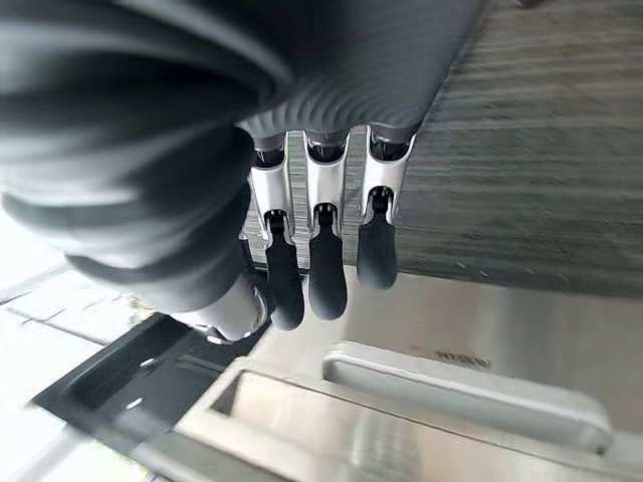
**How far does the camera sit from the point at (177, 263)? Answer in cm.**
6.5 cm.

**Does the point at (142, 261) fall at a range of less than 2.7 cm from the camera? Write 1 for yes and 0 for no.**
0

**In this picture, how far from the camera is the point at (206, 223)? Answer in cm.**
6.3 cm.

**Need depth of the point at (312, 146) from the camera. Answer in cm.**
12.9 cm.

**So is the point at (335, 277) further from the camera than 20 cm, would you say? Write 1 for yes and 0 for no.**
0

